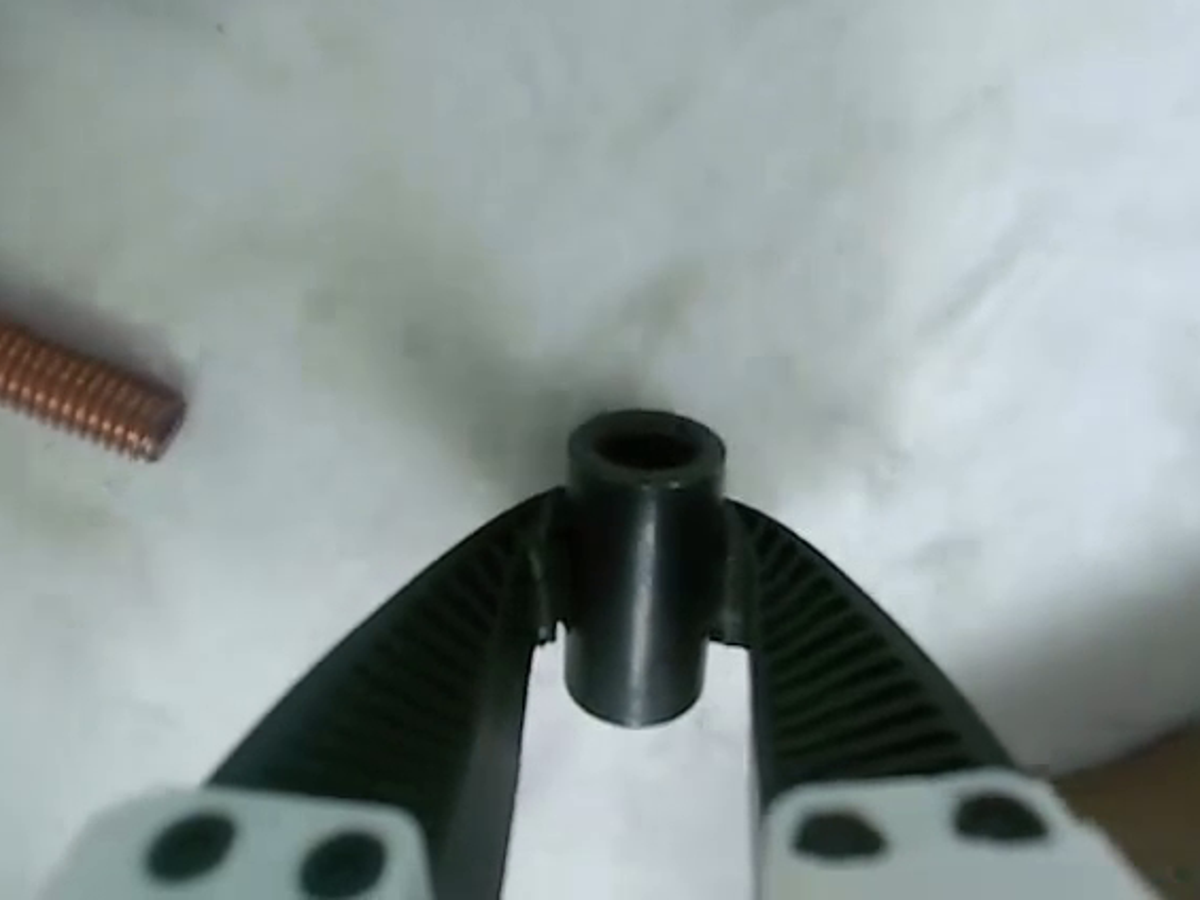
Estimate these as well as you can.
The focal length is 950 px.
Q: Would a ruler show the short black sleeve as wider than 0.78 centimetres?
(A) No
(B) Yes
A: (B)
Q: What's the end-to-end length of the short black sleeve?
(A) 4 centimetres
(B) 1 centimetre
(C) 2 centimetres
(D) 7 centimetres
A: (A)
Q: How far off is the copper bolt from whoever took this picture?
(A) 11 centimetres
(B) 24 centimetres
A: (A)
